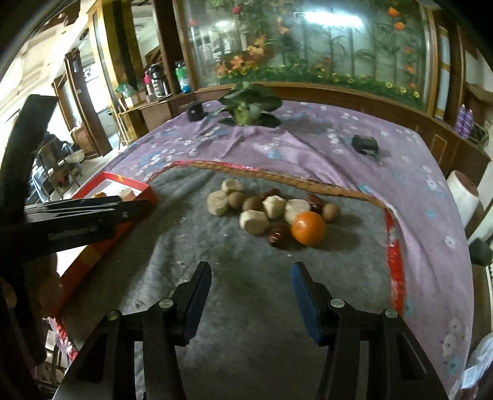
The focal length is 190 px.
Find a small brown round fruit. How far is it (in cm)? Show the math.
Position in the image: (331, 211)
Edges: (329, 222), (333, 203)
Span in pixels = sqrt((333 - 329)^2 + (222 - 203)^2) = 19 px
Physical span ≈ 2.1 cm
Distance = focal length * physical span / span in pixels = 190 * 2.1 / 19 = 21.0 cm
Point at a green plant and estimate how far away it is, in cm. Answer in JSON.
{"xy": [249, 102], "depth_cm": 37.9}
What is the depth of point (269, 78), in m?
1.052
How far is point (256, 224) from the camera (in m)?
0.199
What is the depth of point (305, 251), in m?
0.188
